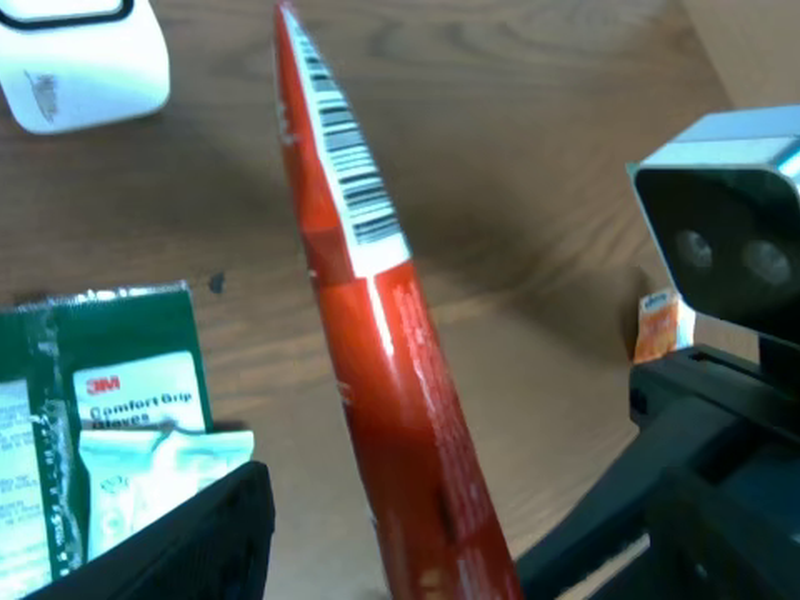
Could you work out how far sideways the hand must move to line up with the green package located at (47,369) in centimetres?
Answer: Measured left/right from the fingertips, the green package located at (47,369) sits 22.0 centimetres to the left.
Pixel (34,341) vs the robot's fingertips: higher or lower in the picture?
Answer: Pixel (34,341) is higher in the picture.
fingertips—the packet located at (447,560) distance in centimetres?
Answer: The gap from the gripper tips to the packet located at (447,560) is around 1.7 centimetres.
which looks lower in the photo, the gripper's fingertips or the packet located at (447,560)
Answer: The packet located at (447,560) is lower in the photo.
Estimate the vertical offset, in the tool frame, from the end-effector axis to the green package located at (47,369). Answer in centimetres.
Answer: The up/down offset of the green package located at (47,369) from the tool axis, in the tool frame, is 8.7 centimetres down.
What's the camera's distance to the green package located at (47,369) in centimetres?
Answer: The green package located at (47,369) appears at a camera distance of 28.8 centimetres.
